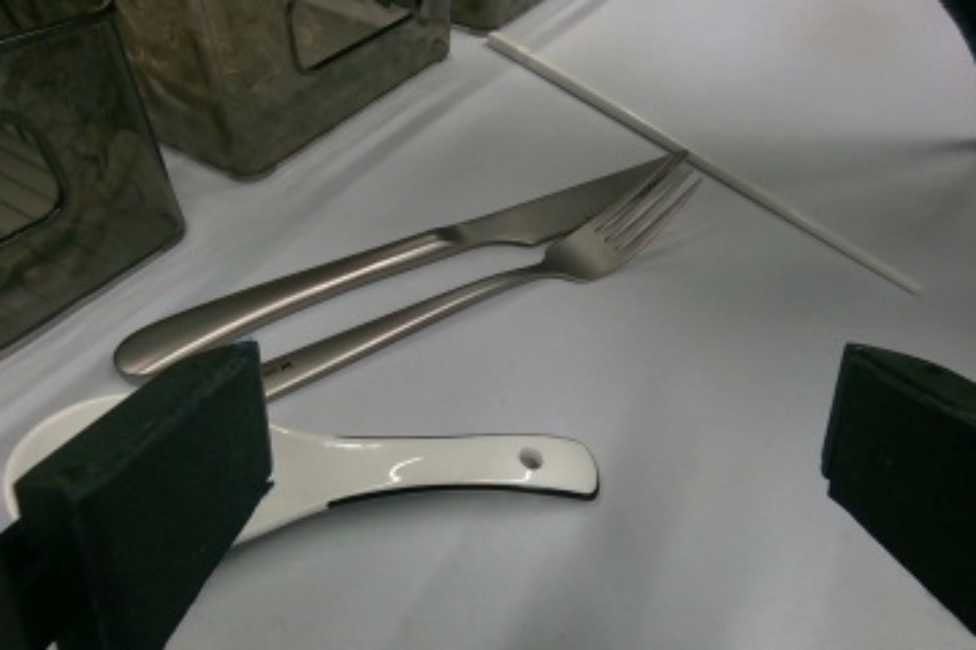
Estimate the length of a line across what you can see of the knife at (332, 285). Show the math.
Actual size ~ 19.6 cm
Edges: (114, 359), (631, 186)
Size in the image = sqrt((631 - 114)**2 + (359 - 186)**2) = 545 px
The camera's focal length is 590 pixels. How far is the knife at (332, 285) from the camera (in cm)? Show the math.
Depth = focal length * actual size / size in the image = 590 * 19.6 / 545 = 21.2 cm
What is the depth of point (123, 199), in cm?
18.3
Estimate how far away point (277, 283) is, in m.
0.192
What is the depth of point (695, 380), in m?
0.184
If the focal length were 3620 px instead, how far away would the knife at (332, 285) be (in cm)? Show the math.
Depth = focal length * actual size / size in the image = 3620 * 19.6 / 545 = 130.2 cm
